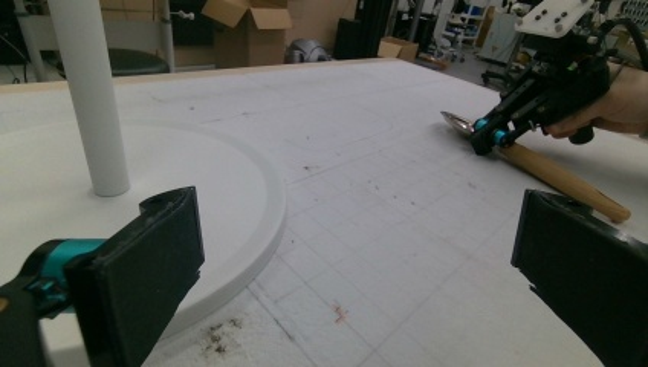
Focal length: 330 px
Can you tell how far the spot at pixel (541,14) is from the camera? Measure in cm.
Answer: 30.4
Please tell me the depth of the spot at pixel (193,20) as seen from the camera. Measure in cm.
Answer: 235.9
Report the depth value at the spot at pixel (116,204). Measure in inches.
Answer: 7.5
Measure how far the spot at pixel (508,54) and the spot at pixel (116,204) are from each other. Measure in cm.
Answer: 400.6
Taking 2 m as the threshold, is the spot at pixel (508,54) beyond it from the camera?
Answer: yes
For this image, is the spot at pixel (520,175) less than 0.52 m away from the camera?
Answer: yes
